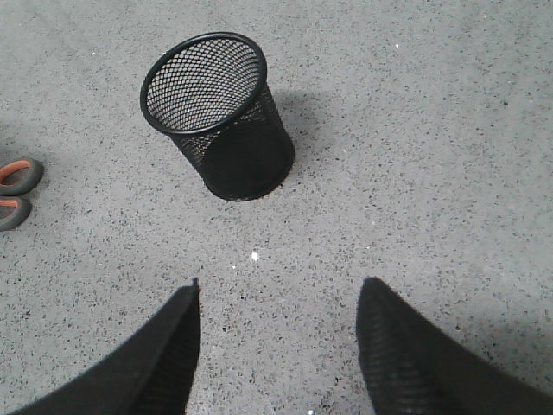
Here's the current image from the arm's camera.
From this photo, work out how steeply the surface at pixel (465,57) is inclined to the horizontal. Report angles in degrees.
0 degrees

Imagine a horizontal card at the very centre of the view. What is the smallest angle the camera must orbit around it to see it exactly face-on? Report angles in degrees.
32 degrees

